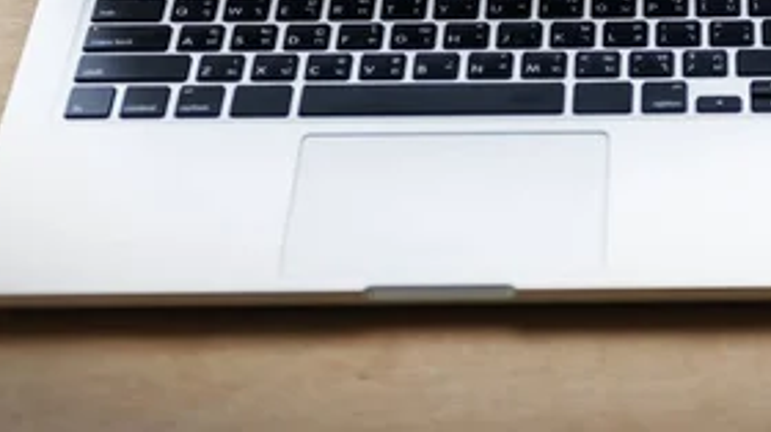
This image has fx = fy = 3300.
### real length of the keyboard key at <436, 100>? I need it in millimeters.
The actual length of the keyboard key at <436, 100> is close to 91 millimetres.

